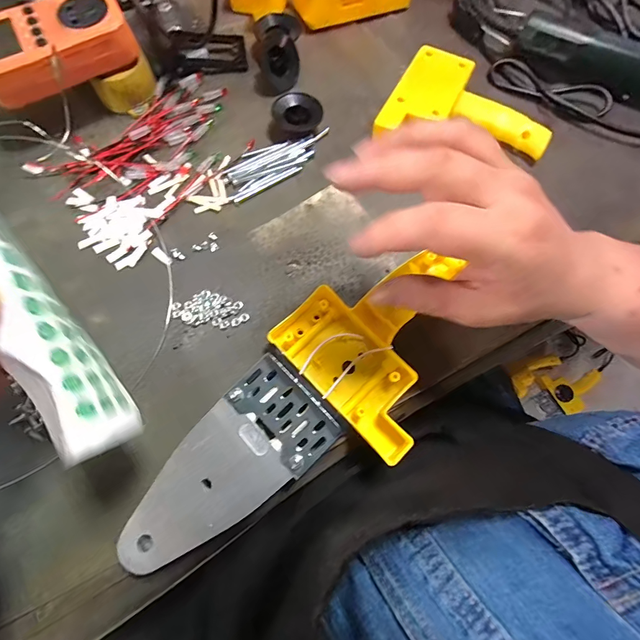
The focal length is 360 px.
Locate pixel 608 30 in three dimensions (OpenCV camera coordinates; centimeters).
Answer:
(32.8, -33.0, 41.0)

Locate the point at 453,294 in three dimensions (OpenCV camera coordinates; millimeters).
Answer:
(71, -13, 193)

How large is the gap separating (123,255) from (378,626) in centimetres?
31.4

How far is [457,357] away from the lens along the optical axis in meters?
0.286

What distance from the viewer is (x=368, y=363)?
27.9cm

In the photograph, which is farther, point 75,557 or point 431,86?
point 431,86

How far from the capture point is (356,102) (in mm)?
383

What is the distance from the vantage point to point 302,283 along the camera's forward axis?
0.990ft

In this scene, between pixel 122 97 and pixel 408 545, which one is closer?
pixel 408 545

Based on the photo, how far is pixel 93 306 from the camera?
294 mm

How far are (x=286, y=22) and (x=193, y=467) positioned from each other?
44.0 cm

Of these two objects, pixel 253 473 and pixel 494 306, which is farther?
pixel 253 473

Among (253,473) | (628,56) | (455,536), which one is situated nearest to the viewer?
(455,536)

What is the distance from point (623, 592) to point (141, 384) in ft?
0.960

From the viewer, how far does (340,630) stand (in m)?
0.175

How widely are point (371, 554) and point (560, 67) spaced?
490 mm

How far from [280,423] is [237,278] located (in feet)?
0.426

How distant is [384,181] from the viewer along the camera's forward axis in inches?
6.60

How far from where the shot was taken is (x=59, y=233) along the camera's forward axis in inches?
12.49

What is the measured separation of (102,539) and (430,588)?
21.5 centimetres

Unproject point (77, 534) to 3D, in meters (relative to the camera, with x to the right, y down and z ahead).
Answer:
(-0.165, 0.146, 0.246)

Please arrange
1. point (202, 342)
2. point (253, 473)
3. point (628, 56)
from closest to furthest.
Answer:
point (253, 473) < point (202, 342) < point (628, 56)

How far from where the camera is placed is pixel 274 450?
0.242 meters
